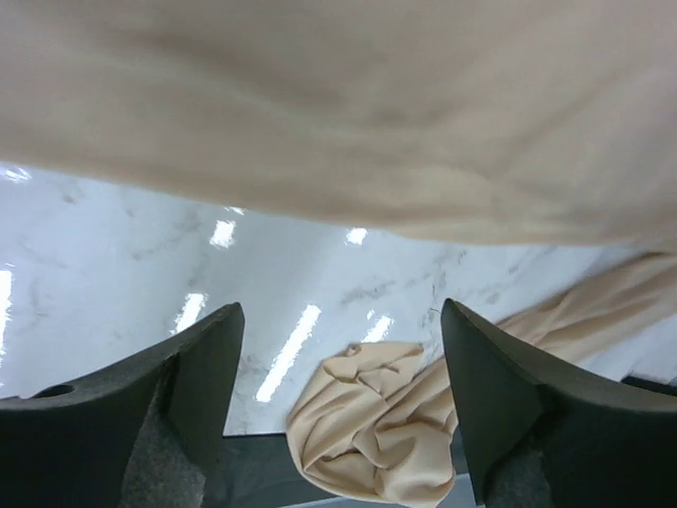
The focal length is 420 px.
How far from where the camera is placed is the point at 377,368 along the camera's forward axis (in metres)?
0.334

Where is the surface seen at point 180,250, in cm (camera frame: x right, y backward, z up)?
(-8.1, -20.5, 0.3)

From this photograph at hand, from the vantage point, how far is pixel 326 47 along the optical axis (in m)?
0.170

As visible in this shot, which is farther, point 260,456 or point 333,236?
point 260,456

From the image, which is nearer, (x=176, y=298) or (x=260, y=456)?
(x=176, y=298)

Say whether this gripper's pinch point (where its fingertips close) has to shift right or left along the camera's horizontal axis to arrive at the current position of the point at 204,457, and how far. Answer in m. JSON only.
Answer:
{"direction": "left", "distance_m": 0.035}

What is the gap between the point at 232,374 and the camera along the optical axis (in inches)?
5.14

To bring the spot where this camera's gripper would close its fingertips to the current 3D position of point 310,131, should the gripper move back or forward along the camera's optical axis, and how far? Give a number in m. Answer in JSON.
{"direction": "forward", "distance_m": 0.039}

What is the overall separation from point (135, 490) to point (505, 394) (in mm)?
76

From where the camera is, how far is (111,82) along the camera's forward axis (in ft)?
0.491

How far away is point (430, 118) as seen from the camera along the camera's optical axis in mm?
208

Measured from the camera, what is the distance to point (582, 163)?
277 millimetres

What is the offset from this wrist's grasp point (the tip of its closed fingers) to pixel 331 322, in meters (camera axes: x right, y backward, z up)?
(-0.007, -0.132, -0.027)

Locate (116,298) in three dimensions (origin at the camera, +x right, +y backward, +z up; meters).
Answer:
(-0.115, -0.208, -0.022)

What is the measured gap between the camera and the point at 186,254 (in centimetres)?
20.8

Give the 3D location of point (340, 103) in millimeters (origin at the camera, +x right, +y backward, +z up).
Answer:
(-2, -186, 68)

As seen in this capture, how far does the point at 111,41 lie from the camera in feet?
0.468

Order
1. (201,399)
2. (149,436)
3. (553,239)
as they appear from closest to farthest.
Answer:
(149,436), (201,399), (553,239)

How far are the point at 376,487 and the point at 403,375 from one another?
0.376 feet

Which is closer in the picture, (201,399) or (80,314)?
(201,399)

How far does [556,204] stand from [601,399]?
25.8 cm

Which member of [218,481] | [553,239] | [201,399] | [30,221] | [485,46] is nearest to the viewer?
[201,399]

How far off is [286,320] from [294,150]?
0.378ft

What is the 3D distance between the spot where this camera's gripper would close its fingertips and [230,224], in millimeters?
87

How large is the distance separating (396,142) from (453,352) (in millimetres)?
116

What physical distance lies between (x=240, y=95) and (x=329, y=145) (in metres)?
0.047

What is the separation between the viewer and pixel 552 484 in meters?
0.071
